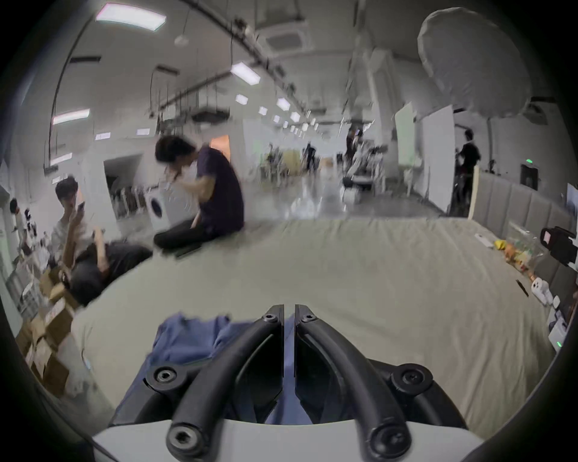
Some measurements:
How far does the spot at pixel [331, 336] lie from the point of view of this shot?
1) 0.12m
2) 0.36m
3) 0.07m
4) 0.21m
Answer: 3) 0.07m
How much more remote from the camera is the spot at pixel [382, 212] than the spot at pixel [352, 224]?
1) 0.54m
2) 1.46m
3) 0.88m
Answer: 2) 1.46m
Let me know the depth of the spot at pixel [341, 96].
1) 5.11m
2) 7.60m
Answer: 1) 5.11m
I want the one farther from the camera, the spot at pixel [402, 180] or the spot at pixel [329, 149].
1) the spot at pixel [329, 149]
2) the spot at pixel [402, 180]
Answer: 1) the spot at pixel [329, 149]
The spot at pixel [335, 91] — depth?
1) 19.92m
2) 10.04m
3) 39.52m
4) 5.06m
Answer: 4) 5.06m
